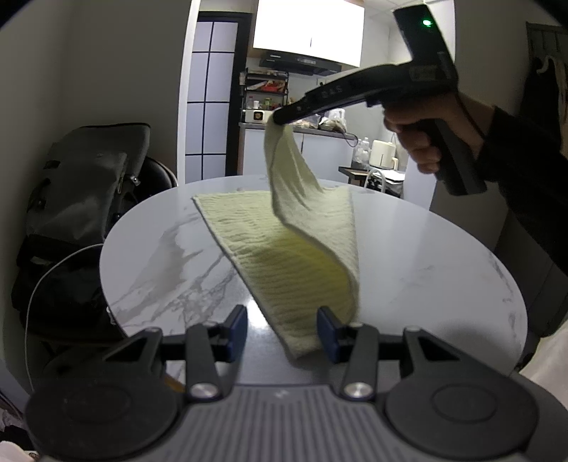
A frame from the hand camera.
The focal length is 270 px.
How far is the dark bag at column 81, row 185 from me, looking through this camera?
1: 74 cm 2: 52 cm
2
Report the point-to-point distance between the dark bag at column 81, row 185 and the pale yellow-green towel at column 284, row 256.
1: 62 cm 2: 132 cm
1
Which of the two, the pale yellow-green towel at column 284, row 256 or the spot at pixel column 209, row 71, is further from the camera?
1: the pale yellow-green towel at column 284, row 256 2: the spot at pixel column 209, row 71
2
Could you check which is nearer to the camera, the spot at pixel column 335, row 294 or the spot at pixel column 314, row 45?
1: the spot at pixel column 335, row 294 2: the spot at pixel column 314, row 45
1
